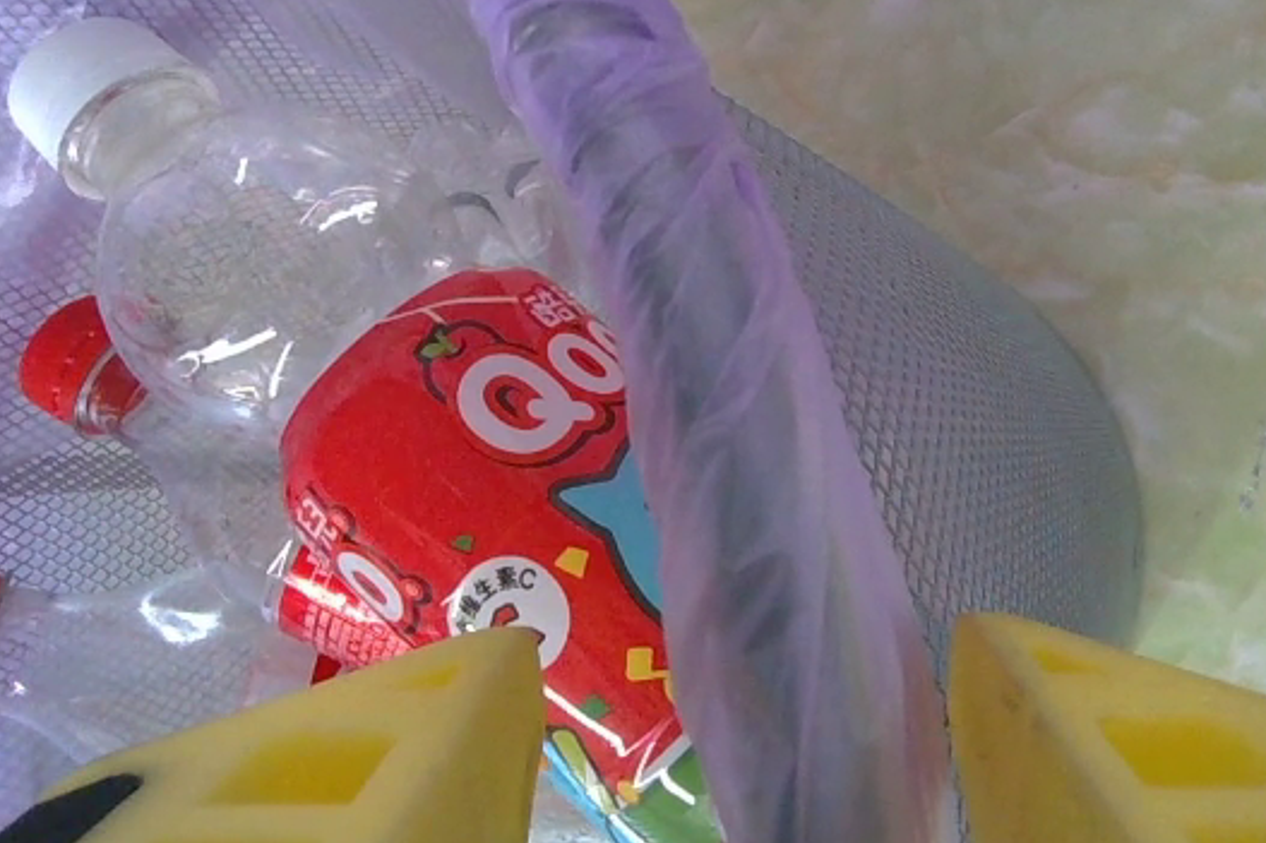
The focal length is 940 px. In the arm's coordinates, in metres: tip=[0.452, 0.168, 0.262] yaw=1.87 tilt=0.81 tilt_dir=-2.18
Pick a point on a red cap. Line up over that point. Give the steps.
Red cap: pixel (78, 378)
Where the gripper would land: (1161, 514)
Offset right in the image ≈ -0.182 m
Offset up in the image ≈ 0.040 m
Image right, in the arm's axes = (cos(yaw), sin(yaw)) = (cos(1.87), sin(1.87)) = (-0.295, 0.956)
Image up, in the arm's axes = (-sin(yaw), cos(yaw)) = (-0.956, -0.295)
Move = offset right × image right + offset up × image up = -0.182 × (-0.295, 0.956) + 0.040 × (-0.956, -0.295) = (0.015, -0.186) m
Goal = tip + move = (0.452, 0.168) + (0.015, -0.186) = (0.467, -0.018) m
Distance to move = √(0.015² + (-0.186)²) = 0.187 m
Already lined up (within 0.02 m)? 0.187 ≥ 0.02, so no
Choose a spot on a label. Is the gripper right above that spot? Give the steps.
Label: pixel (457, 457)
Where the gripper would land: (1161, 514)
Offset right in the image ≈ -0.055 m
Offset up in the image ≈ 0.021 m
Image right, in the arm's axes = (cos(yaw), sin(yaw)) = (cos(1.87), sin(1.87)) = (-0.295, 0.956)
Image up, in the arm's axes = (-sin(yaw), cos(yaw)) = (-0.956, -0.295)
Move = offset right × image right + offset up × image up = -0.055 × (-0.295, 0.956) + 0.021 × (-0.956, -0.295) = (-0.004, -0.059) m
Goal = tip + move = (0.452, 0.168) + (-0.004, -0.059) = (0.448, 0.109) m
Distance to move = √((-0.004)² + (-0.059)²) = 0.059 m
Lined up (within 0.02 m)? 0.059 ≥ 0.02, so no
